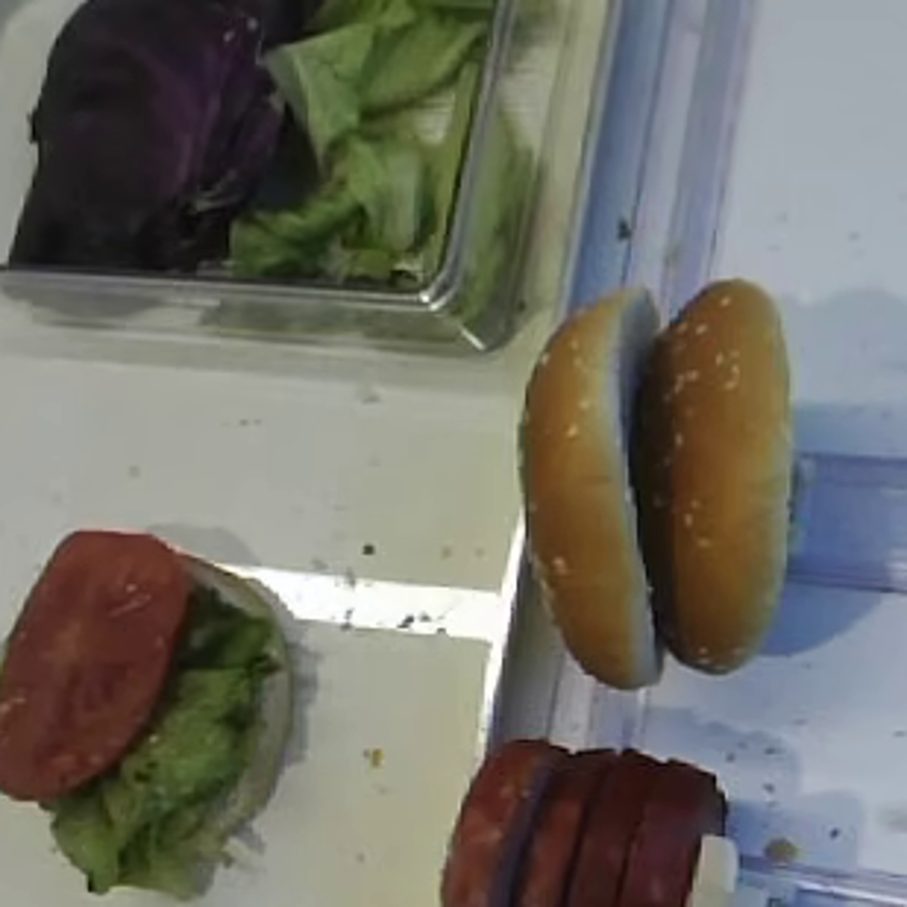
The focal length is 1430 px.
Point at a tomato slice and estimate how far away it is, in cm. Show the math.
Position in the image: (104, 614)
Endpoints: (41, 801), (129, 536)
Size in pixels = √((129 − 41)² + (801 − 536)²) = 279 px
True size ≈ 7.9 cm
Distance = focal length × true size / size in pixels = 1430 × 7.9 / 279 = 40.5 cm
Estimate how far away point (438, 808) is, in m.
0.400
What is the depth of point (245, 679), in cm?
40.0
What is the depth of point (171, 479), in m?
0.450
